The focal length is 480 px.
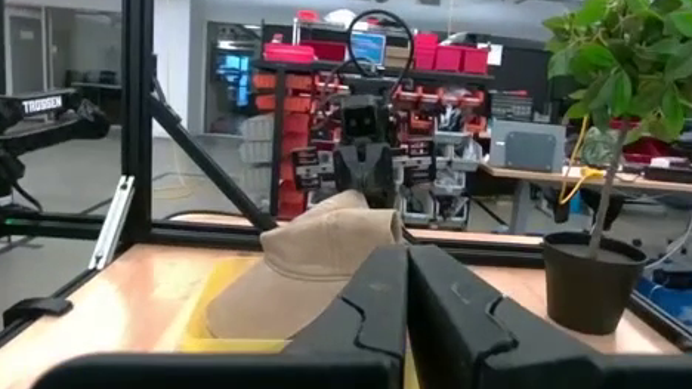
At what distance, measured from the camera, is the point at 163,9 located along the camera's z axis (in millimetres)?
4298

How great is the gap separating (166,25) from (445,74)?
3.266 m

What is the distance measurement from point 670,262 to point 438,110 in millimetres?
1421

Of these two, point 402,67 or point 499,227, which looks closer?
point 402,67

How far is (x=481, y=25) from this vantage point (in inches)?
160.73

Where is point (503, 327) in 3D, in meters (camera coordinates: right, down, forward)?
(0.021, 0.017, 0.064)

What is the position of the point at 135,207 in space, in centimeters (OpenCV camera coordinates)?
(-30.7, 1.9, 71.1)

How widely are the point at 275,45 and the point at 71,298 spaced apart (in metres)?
1.995

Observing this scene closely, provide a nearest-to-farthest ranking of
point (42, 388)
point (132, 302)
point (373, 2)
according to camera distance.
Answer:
point (42, 388) → point (132, 302) → point (373, 2)

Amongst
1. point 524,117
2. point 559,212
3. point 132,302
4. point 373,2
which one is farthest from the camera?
point 373,2

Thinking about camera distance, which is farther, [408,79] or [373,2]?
[373,2]

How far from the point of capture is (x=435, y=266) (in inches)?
3.33

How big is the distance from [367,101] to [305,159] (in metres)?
0.108

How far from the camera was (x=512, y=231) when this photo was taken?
2.465 m

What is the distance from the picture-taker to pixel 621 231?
307.1 cm

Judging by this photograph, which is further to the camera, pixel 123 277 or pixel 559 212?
pixel 559 212

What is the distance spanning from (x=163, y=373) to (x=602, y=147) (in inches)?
112.05

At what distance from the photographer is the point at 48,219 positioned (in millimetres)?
730

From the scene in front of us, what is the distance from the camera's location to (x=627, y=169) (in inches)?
86.57

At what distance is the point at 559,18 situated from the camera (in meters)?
0.497

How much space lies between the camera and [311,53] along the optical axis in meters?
2.291

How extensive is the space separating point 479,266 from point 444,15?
3858mm

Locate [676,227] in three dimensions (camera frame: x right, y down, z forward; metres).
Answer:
(2.246, 0.220, 3.199)
